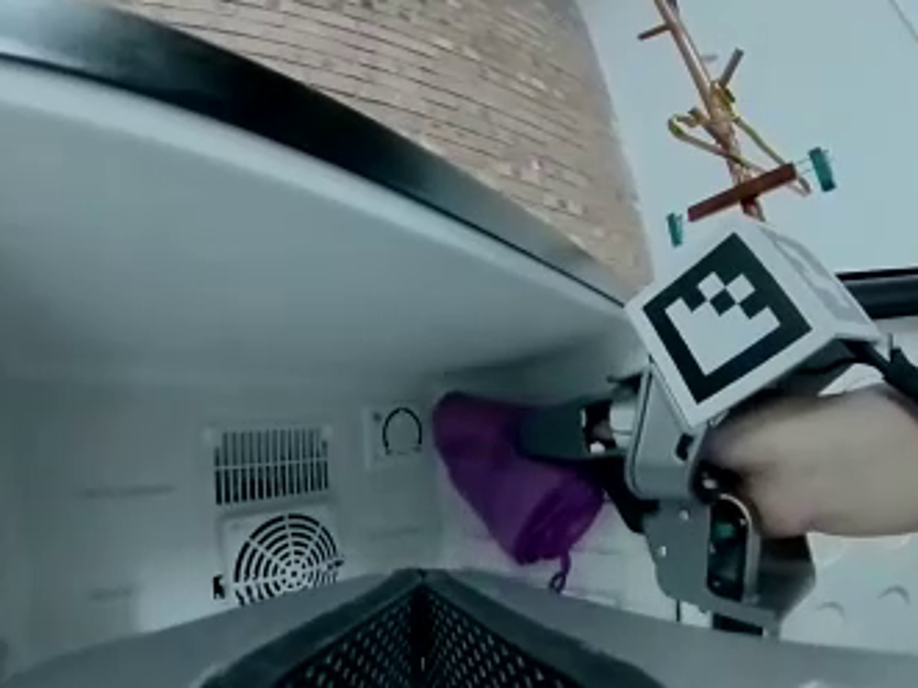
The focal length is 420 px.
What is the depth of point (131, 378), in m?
0.23
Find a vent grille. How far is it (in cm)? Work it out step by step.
Location: (275, 470)
Edge pixels: (271, 428), (271, 497)
Size in pixels = 497 - 428 = 69 px
True size: about 5.0 cm
Distance from the camera = focal length * true size / size in pixels = 420 * 5.0 / 69 = 30.4 cm
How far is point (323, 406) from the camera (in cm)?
32.5
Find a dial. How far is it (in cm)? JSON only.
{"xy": [400, 431], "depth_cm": 37.8}
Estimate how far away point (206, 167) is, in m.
0.07
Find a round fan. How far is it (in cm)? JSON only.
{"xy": [278, 559], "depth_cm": 26.9}
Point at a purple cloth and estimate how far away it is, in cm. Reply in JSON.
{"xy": [511, 481], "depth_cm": 26.7}
